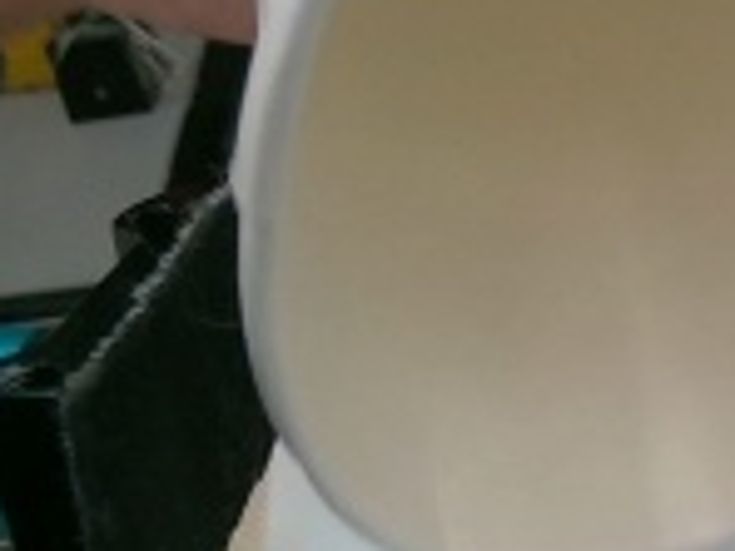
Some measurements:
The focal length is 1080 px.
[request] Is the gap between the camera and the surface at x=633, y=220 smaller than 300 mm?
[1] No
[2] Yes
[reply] 2
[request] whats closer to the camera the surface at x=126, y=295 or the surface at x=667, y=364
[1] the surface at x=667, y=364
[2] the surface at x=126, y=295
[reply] 2
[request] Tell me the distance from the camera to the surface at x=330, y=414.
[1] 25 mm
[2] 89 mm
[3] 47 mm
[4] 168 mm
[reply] 2
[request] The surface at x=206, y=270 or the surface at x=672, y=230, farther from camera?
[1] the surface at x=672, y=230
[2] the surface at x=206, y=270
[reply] 1
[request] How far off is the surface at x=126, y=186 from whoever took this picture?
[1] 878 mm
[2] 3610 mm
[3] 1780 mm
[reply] 3
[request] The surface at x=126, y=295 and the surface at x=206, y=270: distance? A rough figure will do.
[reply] 8 mm
